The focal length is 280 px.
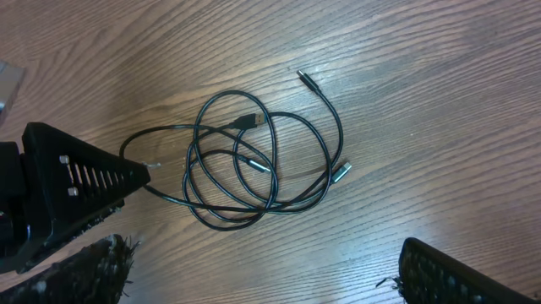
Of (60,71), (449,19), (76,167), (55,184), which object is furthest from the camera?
(60,71)

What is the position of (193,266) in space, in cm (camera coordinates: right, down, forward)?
(-10.8, 16.7, 39.2)

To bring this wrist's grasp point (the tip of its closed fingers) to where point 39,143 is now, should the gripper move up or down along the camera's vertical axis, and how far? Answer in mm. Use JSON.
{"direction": "up", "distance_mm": 39}

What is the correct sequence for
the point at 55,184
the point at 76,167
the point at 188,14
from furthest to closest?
the point at 188,14
the point at 76,167
the point at 55,184

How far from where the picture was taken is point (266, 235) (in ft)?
1.199

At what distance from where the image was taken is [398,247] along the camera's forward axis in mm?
335

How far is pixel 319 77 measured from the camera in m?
0.327

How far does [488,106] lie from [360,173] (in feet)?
0.505

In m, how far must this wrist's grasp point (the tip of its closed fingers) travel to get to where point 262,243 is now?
0.288

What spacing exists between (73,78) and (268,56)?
11.28 inches

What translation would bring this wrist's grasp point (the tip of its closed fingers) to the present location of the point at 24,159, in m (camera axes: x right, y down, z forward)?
(-0.138, -0.030, 0.059)

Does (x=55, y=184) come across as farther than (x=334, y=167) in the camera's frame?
No

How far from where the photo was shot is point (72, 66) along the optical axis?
0.388 m

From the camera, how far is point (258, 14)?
1.087ft

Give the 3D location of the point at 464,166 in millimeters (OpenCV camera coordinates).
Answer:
(224, 18, 310)

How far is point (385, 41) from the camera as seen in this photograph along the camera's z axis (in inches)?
12.16

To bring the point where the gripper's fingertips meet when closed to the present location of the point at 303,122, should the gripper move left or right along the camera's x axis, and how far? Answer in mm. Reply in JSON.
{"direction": "right", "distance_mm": 44}

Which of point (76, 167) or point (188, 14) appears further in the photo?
point (188, 14)

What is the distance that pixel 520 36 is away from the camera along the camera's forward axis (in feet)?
0.933

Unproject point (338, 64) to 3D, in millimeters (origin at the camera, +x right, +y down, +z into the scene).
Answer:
(83, -101, 321)

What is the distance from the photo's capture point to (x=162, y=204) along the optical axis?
1.275 feet

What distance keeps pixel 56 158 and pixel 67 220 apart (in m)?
0.040

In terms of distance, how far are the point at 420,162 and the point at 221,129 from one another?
0.804 feet

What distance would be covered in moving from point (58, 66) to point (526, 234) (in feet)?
2.092

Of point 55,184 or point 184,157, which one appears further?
point 184,157

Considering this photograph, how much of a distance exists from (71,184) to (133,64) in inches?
10.10

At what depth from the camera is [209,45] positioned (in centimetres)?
34.7
